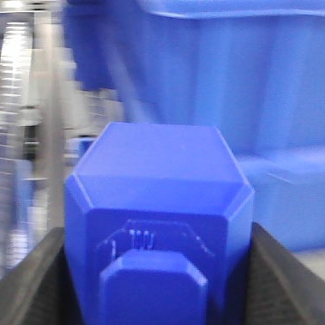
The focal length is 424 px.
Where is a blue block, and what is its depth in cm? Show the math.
Pixel: (157, 207)
Edges: (65, 245), (249, 245)
Size in pixels = 249 - 65 = 184 px
Real size ~ 4.4 cm
Distance = focal length * real size / size in pixels = 424 * 4.4 / 184 = 10.1 cm
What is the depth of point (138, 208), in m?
0.093
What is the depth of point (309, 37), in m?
0.340
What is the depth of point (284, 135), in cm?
40.5
